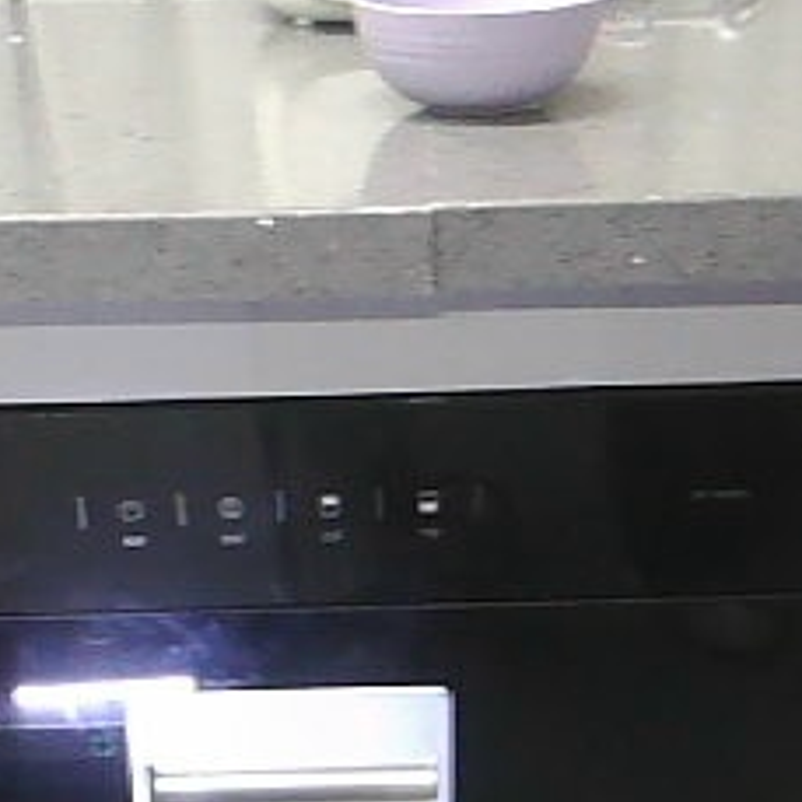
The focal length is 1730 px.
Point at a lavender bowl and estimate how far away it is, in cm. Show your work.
Position in the image: (467, 43)
Edge pixels: (362, 45), (590, 45)
Apparent span = 590 − 362 = 228 px
True span ≈ 11.7 cm
Depth = focal length × true span / apparent span = 1730 × 11.7 / 228 = 88.8 cm
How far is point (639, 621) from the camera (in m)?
0.857
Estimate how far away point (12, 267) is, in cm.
75.7
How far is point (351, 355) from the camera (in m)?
0.790
